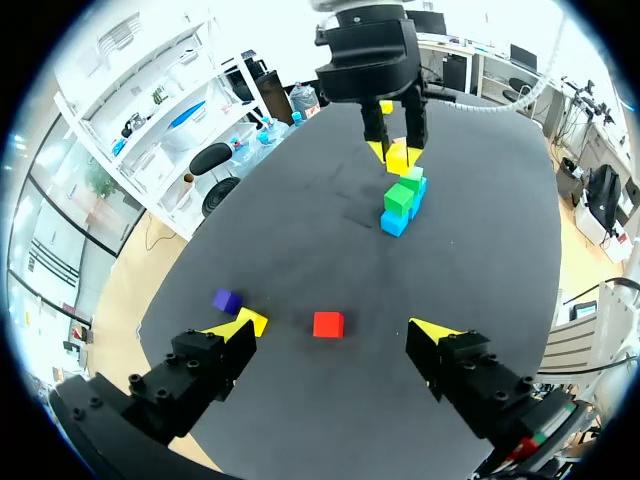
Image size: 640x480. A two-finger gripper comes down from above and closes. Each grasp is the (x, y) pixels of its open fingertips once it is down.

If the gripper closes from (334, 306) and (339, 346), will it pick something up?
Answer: Yes

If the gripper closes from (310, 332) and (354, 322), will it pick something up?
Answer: Yes

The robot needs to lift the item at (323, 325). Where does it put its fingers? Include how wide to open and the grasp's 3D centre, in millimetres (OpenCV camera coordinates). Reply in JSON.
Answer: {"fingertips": [[311, 326], [352, 326]], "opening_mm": 52, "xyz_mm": [2, 104, 252]}

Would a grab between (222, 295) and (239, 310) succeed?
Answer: Yes

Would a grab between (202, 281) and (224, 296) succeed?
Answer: No

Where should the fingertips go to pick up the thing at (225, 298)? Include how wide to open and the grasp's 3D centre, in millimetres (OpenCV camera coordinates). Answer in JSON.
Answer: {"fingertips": [[223, 287], [239, 320]], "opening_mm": 69, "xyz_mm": [-158, 93, 300]}

